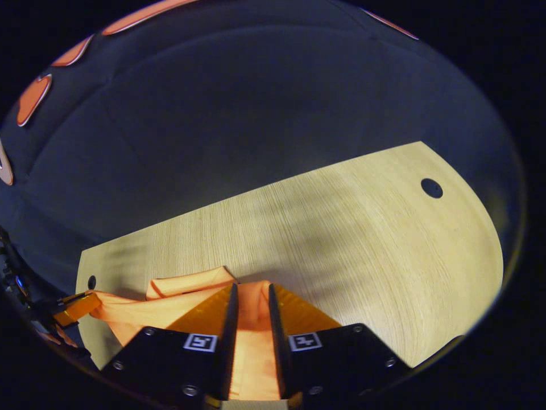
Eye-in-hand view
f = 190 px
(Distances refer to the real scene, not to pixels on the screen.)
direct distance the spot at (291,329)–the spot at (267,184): 11.1 inches
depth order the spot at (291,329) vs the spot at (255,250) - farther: the spot at (255,250)
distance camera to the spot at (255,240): 10.5 inches
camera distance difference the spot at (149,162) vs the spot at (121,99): 3.7 inches
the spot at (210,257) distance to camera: 10.2 inches
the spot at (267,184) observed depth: 13.2 inches
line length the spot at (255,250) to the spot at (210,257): 2.9 inches
